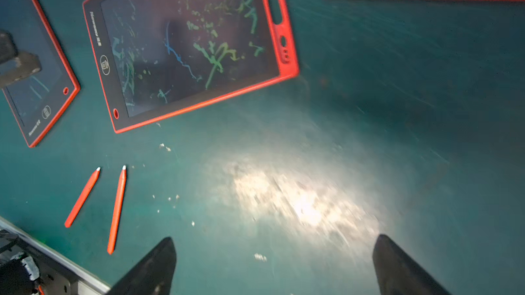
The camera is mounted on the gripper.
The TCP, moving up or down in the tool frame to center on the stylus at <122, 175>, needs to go 2.8 in down.
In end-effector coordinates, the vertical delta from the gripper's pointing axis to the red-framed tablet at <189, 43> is 2.5 in up.
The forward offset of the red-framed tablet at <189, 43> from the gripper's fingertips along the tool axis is 6.3 in.
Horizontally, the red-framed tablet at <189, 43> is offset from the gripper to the left.
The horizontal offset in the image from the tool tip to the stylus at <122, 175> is 7.0 in left.
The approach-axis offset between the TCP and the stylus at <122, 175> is 5.7 in.
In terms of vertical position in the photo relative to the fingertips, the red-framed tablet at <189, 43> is further up.
